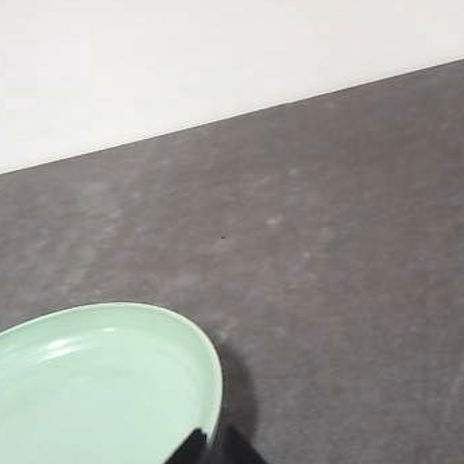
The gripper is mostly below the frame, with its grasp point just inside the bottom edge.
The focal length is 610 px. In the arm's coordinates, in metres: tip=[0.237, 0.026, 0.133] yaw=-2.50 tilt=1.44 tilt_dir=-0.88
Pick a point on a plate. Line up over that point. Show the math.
Plate: pixel (24, 459)
Spot straight below the gripper: below the image
Offset right in the image ~ -0.136 m
Offset up in the image ~ 0.140 m
Image right, in the arm's axes = (cos(yaw), sin(yaw)) = (cos(-2.50), sin(-2.50)) = (-0.801, -0.598)
Image up, in the arm's axes = (-sin(yaw), cos(yaw)) = (0.598, -0.801)
Move = offset right * image right + offset up * image up = -0.136 * (-0.801, -0.598) + 0.140 * (0.598, -0.801) = (0.193, -0.031) m
New position = tip + move = (0.237, 0.026) + (0.193, -0.031) = (0.430, -0.005) m
Distance to move = sqrt(0.193**2 + (-0.031)**2) = 0.195 m
Already lined up (within 0.02 m)? 0.195 >= 0.02, so no
